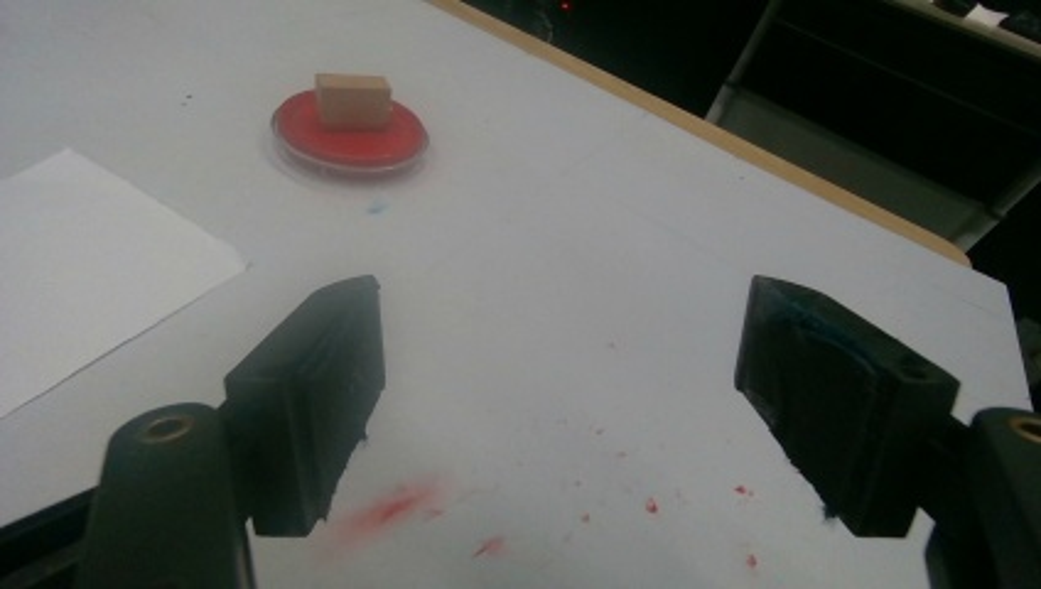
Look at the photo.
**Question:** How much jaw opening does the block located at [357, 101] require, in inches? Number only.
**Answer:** 1.4

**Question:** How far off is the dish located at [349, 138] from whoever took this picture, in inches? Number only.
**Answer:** 10.7

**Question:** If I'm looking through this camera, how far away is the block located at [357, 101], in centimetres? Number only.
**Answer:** 26.6

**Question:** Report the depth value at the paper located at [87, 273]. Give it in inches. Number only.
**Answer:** 7.6

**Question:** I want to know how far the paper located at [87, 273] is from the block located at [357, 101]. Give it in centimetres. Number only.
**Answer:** 13.9

